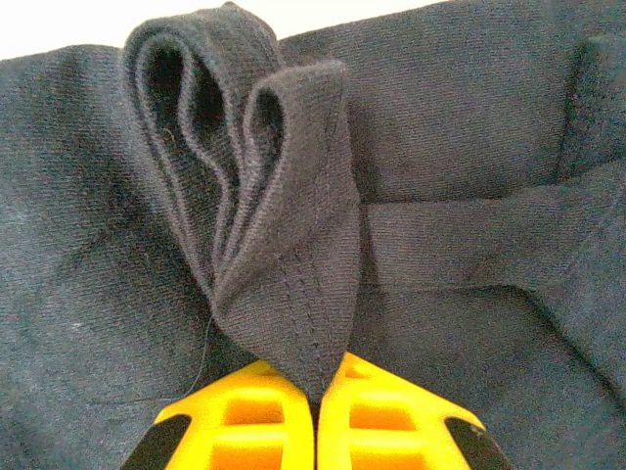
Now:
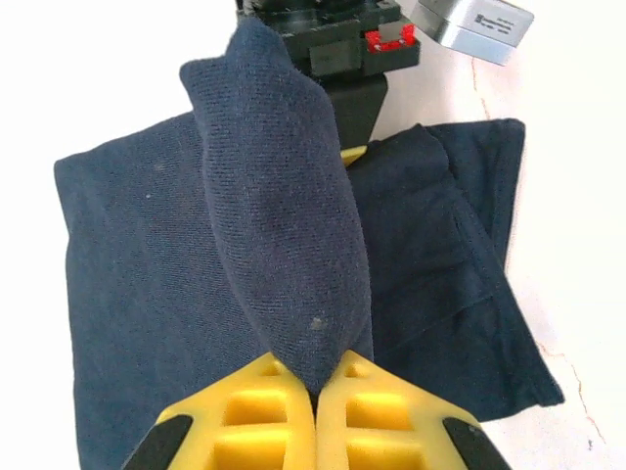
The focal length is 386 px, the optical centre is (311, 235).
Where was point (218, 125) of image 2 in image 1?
moved
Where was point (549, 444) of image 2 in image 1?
out of view
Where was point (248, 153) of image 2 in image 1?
moved
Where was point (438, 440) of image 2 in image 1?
on the gripper
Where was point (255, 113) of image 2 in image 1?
moved
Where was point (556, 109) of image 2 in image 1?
out of view
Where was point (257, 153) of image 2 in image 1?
moved
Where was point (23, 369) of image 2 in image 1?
out of view
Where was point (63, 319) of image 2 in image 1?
out of view
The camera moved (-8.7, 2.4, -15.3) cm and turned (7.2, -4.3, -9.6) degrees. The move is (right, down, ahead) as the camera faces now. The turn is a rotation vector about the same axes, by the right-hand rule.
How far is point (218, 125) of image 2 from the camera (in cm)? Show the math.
Match in image 1: it moved, so can't triangulate
Depth by eye: about 6.9 cm
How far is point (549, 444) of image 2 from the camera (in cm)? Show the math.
Match in image 1: out of view, so can't triangulate
Depth by eye: about 26.5 cm
